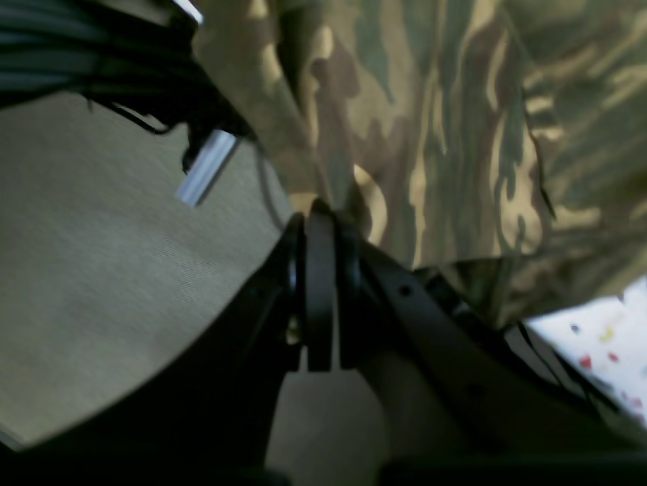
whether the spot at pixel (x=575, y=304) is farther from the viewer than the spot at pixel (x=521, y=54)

yes

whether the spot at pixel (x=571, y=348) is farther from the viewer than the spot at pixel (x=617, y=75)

yes

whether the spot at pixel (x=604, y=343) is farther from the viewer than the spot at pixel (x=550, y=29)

yes

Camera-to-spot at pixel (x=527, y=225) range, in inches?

9.7

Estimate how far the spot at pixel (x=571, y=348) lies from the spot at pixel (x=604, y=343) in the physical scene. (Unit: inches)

1.0

